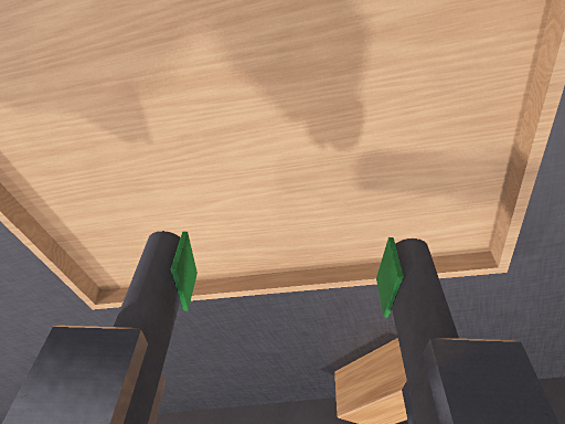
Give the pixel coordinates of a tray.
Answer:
(273, 135)

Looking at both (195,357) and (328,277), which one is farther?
(195,357)

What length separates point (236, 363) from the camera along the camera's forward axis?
33.9 centimetres

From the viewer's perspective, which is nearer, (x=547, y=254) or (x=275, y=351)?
(x=547, y=254)

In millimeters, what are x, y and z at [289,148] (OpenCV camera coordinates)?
(3, -29, 172)

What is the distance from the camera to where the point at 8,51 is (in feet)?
0.480

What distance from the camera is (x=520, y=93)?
0.149m

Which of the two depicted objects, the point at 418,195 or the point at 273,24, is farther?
the point at 418,195

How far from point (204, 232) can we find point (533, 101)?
0.548 ft

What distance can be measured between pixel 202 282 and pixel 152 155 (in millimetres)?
99

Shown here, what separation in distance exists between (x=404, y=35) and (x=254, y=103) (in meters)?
0.063

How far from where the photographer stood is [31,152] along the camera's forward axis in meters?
0.180

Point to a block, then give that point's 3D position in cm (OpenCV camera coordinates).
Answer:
(372, 388), at (7.0, 13.7, 29.2)

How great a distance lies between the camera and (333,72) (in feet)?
0.480

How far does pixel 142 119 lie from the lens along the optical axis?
16.5 cm

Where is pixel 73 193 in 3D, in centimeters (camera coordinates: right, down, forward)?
(-11.0, -1.0, 19.8)

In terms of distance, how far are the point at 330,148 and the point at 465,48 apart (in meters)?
0.064

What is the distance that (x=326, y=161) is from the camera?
6.93 inches

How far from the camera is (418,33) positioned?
135 mm
